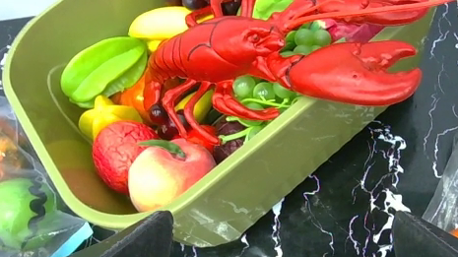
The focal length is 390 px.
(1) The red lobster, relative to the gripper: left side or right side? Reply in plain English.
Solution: Confirmed: left.
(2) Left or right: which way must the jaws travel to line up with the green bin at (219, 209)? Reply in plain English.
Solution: Should be left.
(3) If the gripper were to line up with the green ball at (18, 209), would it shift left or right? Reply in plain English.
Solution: From what I can see, left.
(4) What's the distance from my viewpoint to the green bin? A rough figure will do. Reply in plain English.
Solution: Roughly 31 cm from the viewpoint.
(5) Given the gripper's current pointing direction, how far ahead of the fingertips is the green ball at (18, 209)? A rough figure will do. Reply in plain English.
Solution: That'd be 15 cm.
